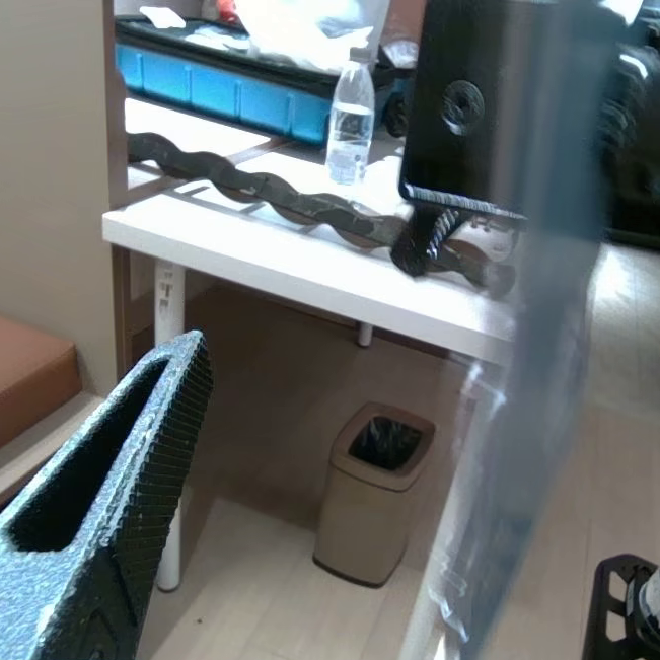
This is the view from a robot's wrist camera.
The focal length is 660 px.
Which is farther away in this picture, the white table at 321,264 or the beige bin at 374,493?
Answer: The farther one is the beige bin.
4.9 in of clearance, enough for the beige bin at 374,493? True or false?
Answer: false
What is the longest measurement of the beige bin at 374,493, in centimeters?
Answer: 36.0 cm end to end.
